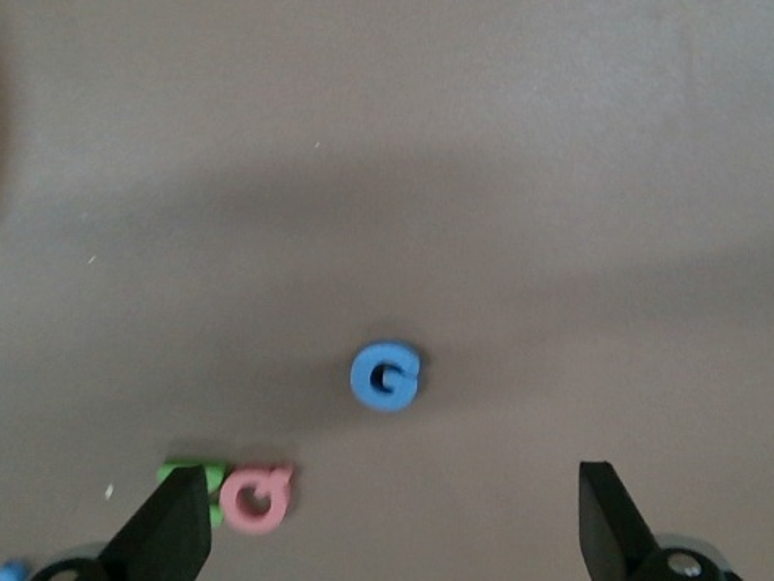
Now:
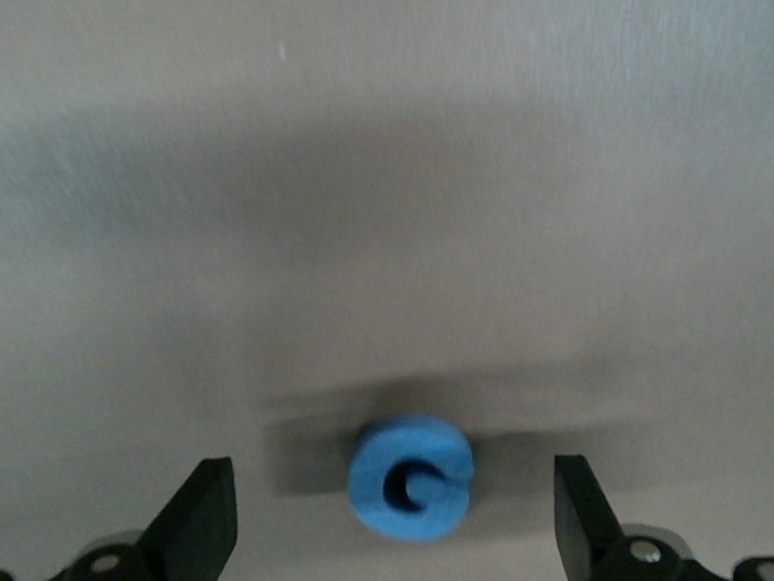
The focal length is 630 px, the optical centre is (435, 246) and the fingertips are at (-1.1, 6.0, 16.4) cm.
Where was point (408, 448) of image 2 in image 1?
[384, 356]
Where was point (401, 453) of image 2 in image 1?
[380, 359]
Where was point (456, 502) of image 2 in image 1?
[410, 388]
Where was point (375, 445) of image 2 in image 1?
[366, 354]
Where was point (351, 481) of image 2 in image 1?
[351, 374]
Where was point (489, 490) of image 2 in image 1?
[432, 382]
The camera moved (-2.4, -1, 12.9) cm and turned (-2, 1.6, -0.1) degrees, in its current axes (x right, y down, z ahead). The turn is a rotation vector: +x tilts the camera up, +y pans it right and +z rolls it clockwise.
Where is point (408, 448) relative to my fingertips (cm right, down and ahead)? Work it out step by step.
Same point in image 1: (384, 356)
Lens distortion: small
With the camera's turn undone = (384, 356) rotated by (2, -1.6, 0.1) degrees = (366, 334)
Shift in y = 334 − 448 = -114 px
Pixels from centre = 334 − 246 = 88 px
Depth = (focal length × move down − pixels from centre × move ahead) ÷ shift = (630 × (-1) − 88 × 12.9) ÷ (-114) = (-630 − 1135.2) ÷ (-114) = -1765.2 ÷ (-114) = 15.5 cm
Right of the camera = (x − centre x) × depth ÷ focal length = (408 − 435) × 15.5 ÷ 630 = -0.7 cm
Down from the camera = (y − centre y) × depth ÷ focal length = (448 − 246) × 15.5 ÷ 630 = 5.0 cm
From the fingertips = (right, down, depth) − fingertips = (-0.7, 5.0, 15.5) − (-1.1, 6.0, 16.4) = (0.4, -1.0, -0.9) cm
Between the fingers? maybe
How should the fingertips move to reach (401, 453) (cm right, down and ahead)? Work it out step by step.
Same point in image 1: (380, 359)
Lens distortion: small
With the camera's turn undone = (380, 359) rotated by (2, -1.6, 0.1) degrees = (362, 337)
Shift in y = 337 − 453 = -116 px
Pixels from centre = 337 − 246 = 91 px
Depth = (focal length × move down − pixels from centre × move ahead) ÷ shift = (630 × (-1) − 91 × 12.9) ÷ (-116) = (-630 − 1173.9) ÷ (-116) = -1803.9 ÷ (-116) = 15.6 cm
Right of the camera = (x − centre x) × depth ÷ focal length = (401 − 435) × 15.6 ÷ 630 = -0.8 cm
Down from the camera = (y − centre y) × depth ÷ focal length = (453 − 246) × 15.6 ÷ 630 = 5.1 cm
From the fingertips = (right, down, depth) − fingertips = (-0.8, 5.1, 15.6) − (-1.1, 6.0, 16.4) = (0.3, -0.9, -0.8) cm
Between the fingers? yes
